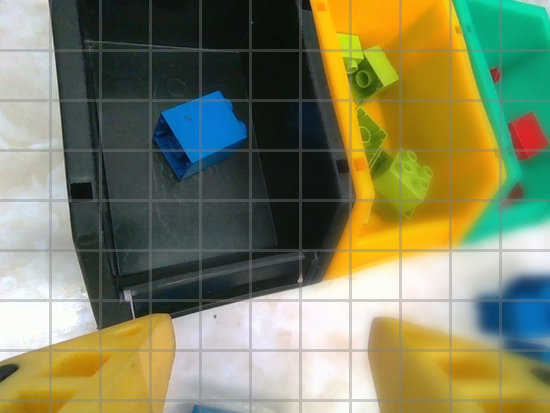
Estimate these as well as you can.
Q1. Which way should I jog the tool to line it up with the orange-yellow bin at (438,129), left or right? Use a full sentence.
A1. In the photo, the orange-yellow bin at (438,129) is found to the right of the gripper.

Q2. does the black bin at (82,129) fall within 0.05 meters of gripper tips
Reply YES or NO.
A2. NO

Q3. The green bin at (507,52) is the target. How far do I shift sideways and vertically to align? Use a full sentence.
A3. Before approaching the green bin at (507,52), the arm must first move 0.207 meters right and 0.067 meters up.

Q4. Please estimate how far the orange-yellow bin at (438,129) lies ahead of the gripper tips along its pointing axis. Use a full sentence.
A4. Along where the gripper points, the separation between its tips and the orange-yellow bin at (438,129) is 0.174 meters.

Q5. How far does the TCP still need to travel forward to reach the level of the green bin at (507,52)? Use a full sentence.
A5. The remaining forward travel before the fingers are even with the green bin at (507,52) is 0.257 meters.

